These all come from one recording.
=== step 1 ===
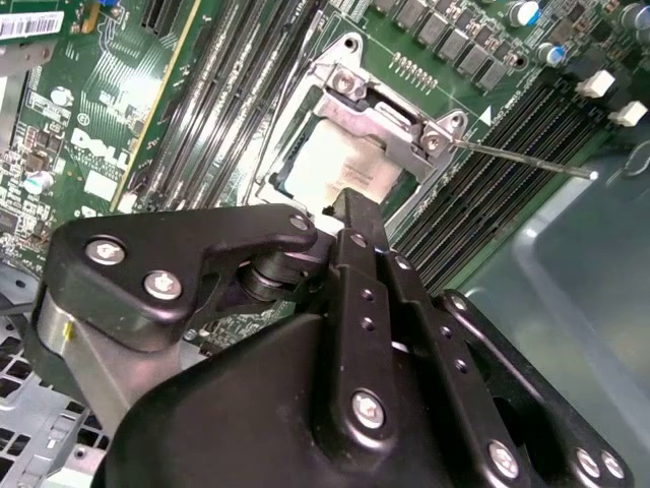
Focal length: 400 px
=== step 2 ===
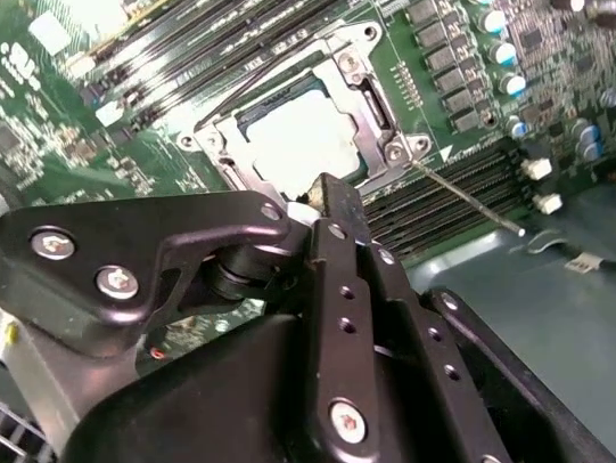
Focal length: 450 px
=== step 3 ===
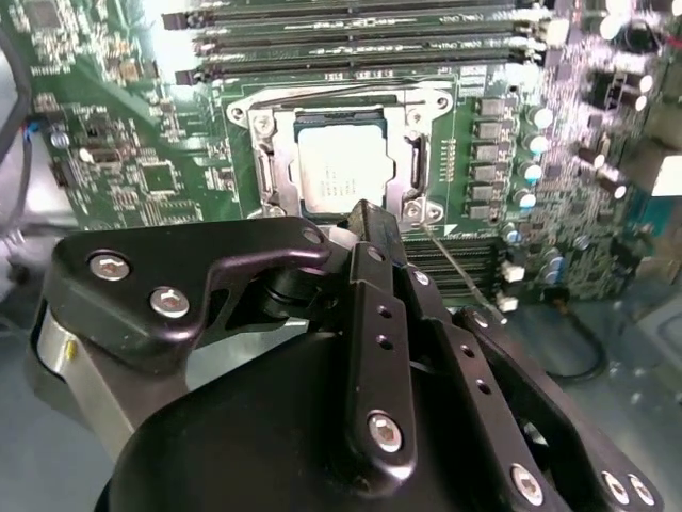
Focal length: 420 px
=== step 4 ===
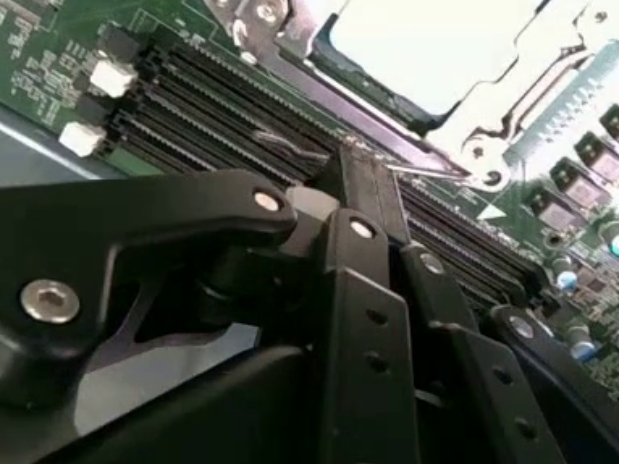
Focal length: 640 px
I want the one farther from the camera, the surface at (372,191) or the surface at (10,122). the surface at (10,122)
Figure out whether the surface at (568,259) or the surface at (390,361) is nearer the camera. the surface at (390,361)
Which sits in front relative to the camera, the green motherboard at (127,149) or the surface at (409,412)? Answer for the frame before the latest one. the surface at (409,412)
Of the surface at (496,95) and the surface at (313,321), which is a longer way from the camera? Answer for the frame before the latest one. the surface at (496,95)
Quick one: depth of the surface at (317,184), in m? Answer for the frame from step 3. 0.207 m
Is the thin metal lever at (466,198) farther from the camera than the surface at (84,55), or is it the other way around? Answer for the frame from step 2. the thin metal lever at (466,198)
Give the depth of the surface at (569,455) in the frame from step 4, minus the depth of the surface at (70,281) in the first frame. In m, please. 0.037 m
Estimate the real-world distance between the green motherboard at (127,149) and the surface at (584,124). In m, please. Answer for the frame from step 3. 0.222 m
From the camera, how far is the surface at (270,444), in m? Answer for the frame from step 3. 0.063 m
